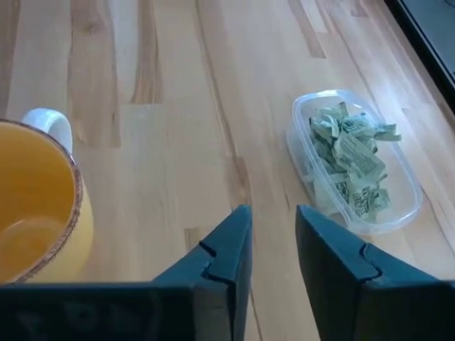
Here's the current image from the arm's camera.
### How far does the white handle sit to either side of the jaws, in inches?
Left by 5.0 inches.

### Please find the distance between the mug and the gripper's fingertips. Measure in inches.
7.2 inches.

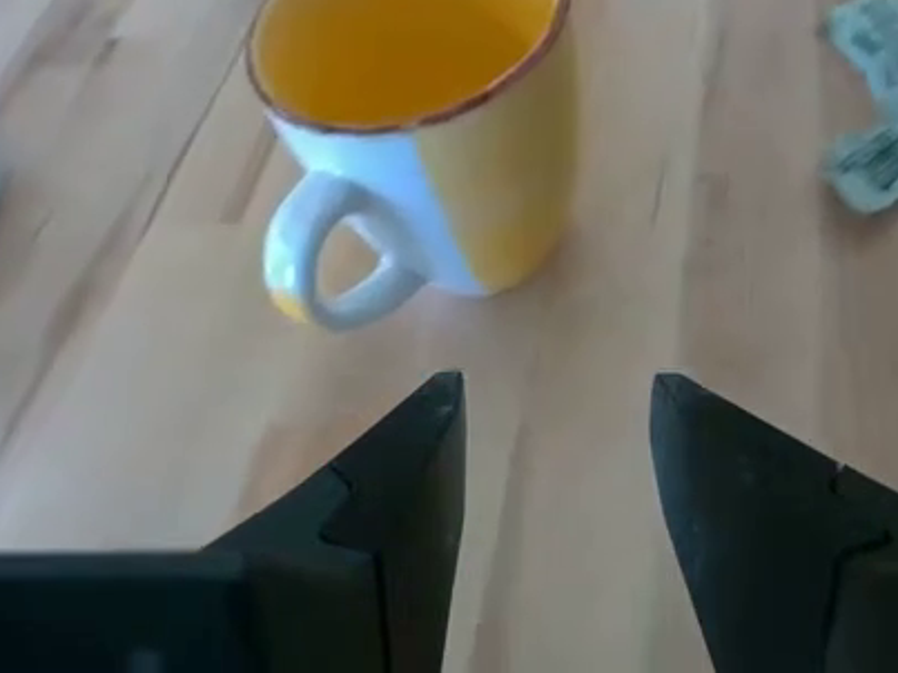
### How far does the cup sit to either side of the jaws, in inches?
Left by 1.5 inches.

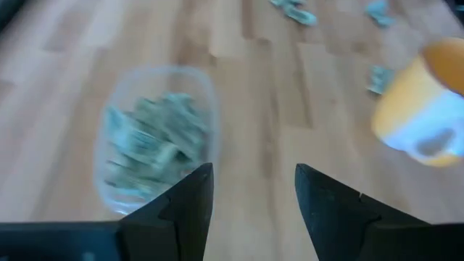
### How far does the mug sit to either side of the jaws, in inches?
Right by 6.4 inches.

